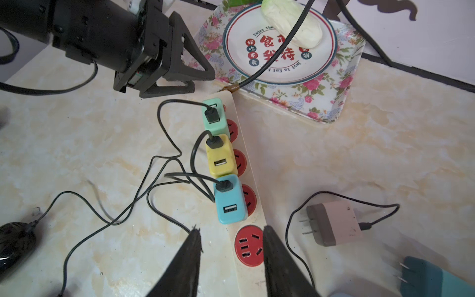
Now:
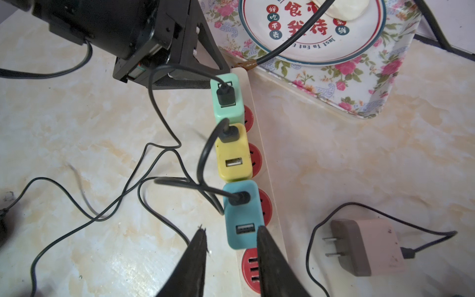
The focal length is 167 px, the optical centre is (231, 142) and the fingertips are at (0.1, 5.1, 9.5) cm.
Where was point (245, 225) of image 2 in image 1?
[230, 206]
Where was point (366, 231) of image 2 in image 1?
[330, 210]
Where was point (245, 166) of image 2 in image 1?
[229, 164]
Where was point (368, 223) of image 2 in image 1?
[332, 204]
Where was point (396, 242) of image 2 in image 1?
[354, 216]
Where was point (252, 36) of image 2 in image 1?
[234, 65]
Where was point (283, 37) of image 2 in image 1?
[260, 63]
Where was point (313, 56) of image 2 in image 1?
[285, 77]
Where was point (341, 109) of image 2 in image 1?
[308, 118]
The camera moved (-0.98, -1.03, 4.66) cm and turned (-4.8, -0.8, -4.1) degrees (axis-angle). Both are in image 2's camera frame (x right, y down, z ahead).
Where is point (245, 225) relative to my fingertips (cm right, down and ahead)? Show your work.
Match in image 1: (230, 206)
Lens distortion: small
Corrected for the turn = (230, 206) rotated by (4.8, 0.8, 4.1) degrees = (228, 190)
Disparity in y = 190 - 225 = -35 px
Pixels from centre = 190 - 142 = 48 px
Depth = (focal length * move down - pixels from centre * move ahead) / disparity = (167 * (-1.03) - 48 * 4.66) / (-35) = (-172.01 - 223.68) / (-35) = -395.69 / (-35) = 11.3 cm
Right of the camera ≈ 1.0 cm
Down from the camera ≈ 5.2 cm
From the fingertips = (right, down, depth) - fingertips = (1.0, 5.2, 11.3) - (0.1, 5.1, 9.5) = (0.9, 0.1, 1.8) cm
Between the fingers? no
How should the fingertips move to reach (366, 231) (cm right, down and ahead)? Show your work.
Match in image 1: (330, 210)
Lens distortion: small
Corrected for the turn = (330, 210) rotated by (4.8, 0.8, 4.1) degrees = (325, 201)
Disparity in x = 325 - 366 = -41 px
Pixels from centre = 325 - 231 = 94 px
Depth = (focal length * move right - pixels from centre * move ahead) / disparity = (167 * (-0.98) - 94 * 4.66) / (-41) = (-163.66 - 438.04) / (-41) = -601.7 / (-41) = 14.7 cm
Right of the camera ≈ 12.0 cm
Down from the camera ≈ 7.3 cm
From the fingertips = (right, down, depth) - fingertips = (12.0, 7.3, 14.7) - (0.1, 5.1, 9.5) = (11.9, 2.2, 5.2) cm
Between the fingers? no
